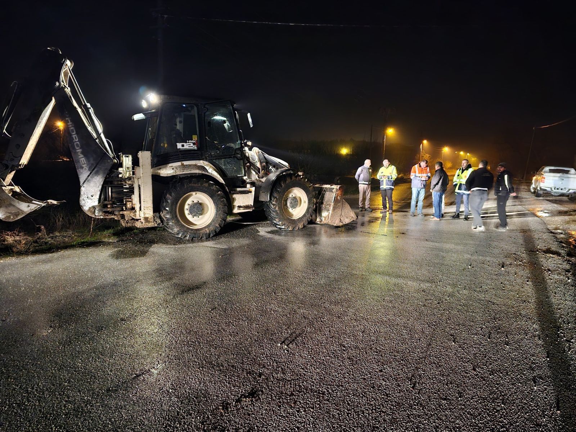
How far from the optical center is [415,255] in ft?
18.5

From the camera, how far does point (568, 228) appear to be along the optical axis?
823 cm

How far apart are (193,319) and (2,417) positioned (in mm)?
1583

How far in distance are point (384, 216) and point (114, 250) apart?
7670 millimetres

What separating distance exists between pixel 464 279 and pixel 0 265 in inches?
283

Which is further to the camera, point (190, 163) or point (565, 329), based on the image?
point (190, 163)

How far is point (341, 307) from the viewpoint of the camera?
11.8ft

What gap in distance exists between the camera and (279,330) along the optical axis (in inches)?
123

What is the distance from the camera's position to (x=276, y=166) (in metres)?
8.69

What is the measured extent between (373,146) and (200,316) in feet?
168

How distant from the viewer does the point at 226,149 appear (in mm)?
7207

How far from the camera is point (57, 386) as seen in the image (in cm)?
238

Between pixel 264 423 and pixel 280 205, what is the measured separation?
5.75 m

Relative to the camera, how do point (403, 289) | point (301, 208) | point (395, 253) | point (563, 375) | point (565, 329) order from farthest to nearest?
point (301, 208)
point (395, 253)
point (403, 289)
point (565, 329)
point (563, 375)

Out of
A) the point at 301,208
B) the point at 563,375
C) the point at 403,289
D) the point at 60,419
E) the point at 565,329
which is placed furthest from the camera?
the point at 301,208

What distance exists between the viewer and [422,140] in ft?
151

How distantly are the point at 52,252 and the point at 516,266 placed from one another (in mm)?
8102

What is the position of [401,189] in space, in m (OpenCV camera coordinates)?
(7.45, -1.74, 20.42)

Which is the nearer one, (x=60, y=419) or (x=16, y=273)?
(x=60, y=419)

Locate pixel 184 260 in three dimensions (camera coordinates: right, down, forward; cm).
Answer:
(-177, 77, 531)

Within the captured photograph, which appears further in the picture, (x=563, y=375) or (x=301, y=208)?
(x=301, y=208)

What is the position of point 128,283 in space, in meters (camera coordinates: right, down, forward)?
(-2.22, 0.94, 4.34)

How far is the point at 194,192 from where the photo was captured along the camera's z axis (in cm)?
657
